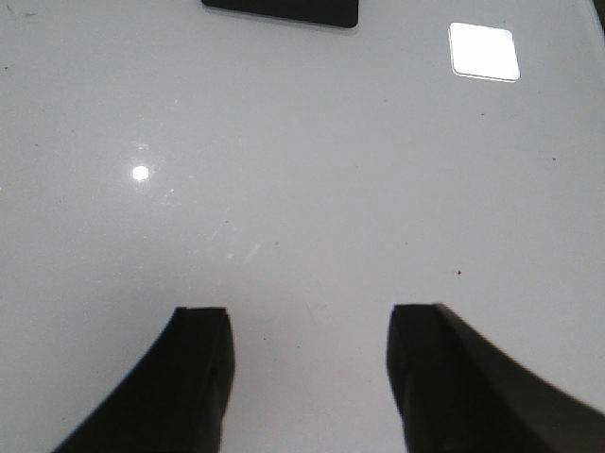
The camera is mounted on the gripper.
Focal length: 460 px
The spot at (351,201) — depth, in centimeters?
Around 40.0 cm.
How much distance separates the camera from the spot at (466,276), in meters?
Around 0.381 m.
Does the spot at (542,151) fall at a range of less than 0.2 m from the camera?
No.
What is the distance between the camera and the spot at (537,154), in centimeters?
Around 44.7 cm.
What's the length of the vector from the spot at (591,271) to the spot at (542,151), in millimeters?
Around 121 mm.
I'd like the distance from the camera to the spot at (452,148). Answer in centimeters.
Around 43.8 cm.
